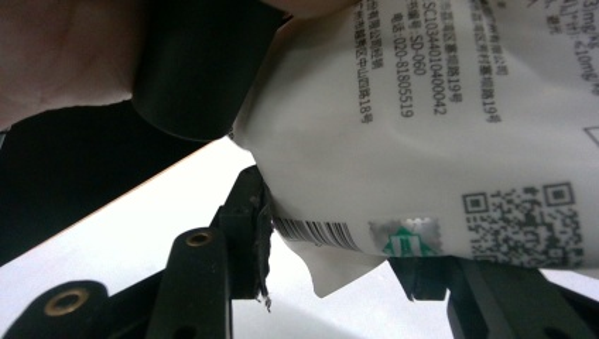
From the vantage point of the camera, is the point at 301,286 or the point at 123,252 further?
the point at 123,252

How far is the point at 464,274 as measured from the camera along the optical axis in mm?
65

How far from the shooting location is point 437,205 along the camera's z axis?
0.203 ft

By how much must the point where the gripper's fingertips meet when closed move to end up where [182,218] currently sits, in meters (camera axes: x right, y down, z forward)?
(-0.121, 0.041, 0.184)

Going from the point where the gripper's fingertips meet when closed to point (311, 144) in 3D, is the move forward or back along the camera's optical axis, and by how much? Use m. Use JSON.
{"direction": "back", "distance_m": 0.038}

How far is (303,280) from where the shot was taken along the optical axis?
0.200m

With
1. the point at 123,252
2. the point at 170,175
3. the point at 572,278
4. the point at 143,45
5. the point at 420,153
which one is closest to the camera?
the point at 420,153

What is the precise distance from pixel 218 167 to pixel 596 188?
0.358 metres

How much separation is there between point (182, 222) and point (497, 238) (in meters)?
0.277

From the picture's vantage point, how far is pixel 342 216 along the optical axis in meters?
0.073

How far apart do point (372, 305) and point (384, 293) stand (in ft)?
0.037

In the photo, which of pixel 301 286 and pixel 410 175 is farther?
pixel 301 286

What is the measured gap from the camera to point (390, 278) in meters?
0.186

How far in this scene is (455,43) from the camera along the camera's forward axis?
6.1cm

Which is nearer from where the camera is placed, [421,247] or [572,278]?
[421,247]

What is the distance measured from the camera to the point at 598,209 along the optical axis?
0.170 ft

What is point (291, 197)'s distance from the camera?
0.275ft

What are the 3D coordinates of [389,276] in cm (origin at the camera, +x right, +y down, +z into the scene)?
(5.5, 6.6, 18.8)

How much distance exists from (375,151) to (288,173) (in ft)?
0.082

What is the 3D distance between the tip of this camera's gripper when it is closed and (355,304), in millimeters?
99

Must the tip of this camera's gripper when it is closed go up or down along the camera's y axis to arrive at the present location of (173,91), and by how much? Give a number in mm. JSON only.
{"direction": "up", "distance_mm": 28}

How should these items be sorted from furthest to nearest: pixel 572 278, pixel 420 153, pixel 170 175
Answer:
pixel 170 175, pixel 572 278, pixel 420 153

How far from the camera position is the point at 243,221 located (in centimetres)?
7.7

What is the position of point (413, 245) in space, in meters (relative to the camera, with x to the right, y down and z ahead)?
(0.024, 0.016, 0.065)

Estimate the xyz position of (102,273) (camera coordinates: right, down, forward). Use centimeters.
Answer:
(-16.2, 8.6, 25.1)
